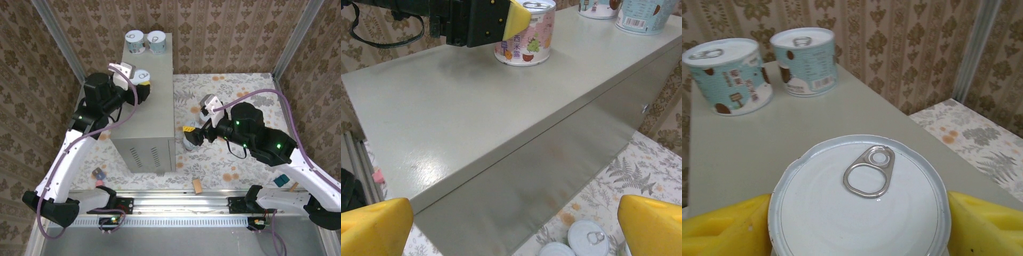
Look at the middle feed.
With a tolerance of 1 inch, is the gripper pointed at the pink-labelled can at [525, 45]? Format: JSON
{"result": false}
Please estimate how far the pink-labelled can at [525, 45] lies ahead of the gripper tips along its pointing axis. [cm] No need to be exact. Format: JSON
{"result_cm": 19}
